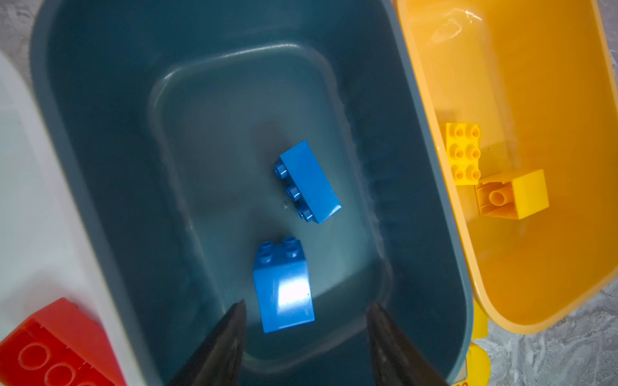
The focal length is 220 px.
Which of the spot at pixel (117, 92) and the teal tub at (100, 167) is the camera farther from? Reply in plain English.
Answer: Depth comparison of the spot at pixel (117, 92) and the teal tub at (100, 167): the farther is the spot at pixel (117, 92).
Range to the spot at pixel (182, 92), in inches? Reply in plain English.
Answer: Along the camera's viewing axis, the spot at pixel (182, 92) is 5.8 inches out.
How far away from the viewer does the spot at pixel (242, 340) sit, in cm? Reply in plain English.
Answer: Measured from the camera, the spot at pixel (242, 340) is 9.2 centimetres away.
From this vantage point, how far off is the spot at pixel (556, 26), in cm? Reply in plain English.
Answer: From where the picture was taken, the spot at pixel (556, 26) is about 16.9 centimetres away.
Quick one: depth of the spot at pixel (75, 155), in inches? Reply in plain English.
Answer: The z-distance from the camera to the spot at pixel (75, 155) is 3.3 inches.
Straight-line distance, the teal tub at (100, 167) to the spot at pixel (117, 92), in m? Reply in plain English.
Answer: As the crow flies, the teal tub at (100, 167) to the spot at pixel (117, 92) is 0.048 metres.
